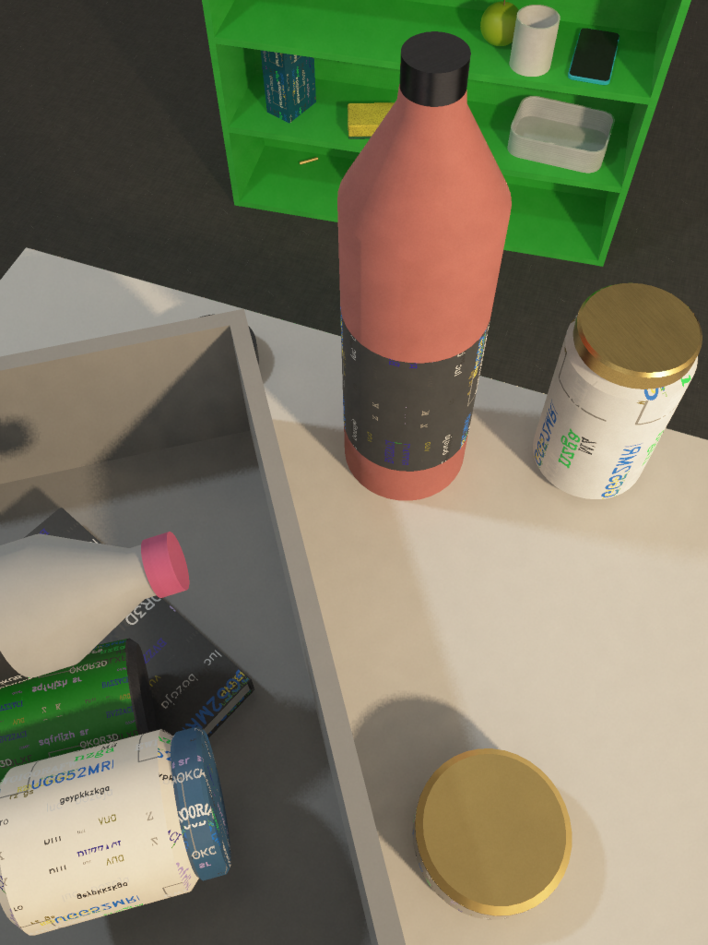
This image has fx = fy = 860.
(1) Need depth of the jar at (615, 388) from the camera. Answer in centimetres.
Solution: 50.4 cm
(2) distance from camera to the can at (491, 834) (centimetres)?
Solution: 46.1 cm
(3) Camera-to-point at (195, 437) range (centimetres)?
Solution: 62.9 cm
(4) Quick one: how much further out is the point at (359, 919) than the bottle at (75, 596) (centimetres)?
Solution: 7.2 cm
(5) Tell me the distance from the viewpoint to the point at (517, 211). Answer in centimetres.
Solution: 193.3 cm
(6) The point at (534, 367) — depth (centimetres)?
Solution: 171.8 cm
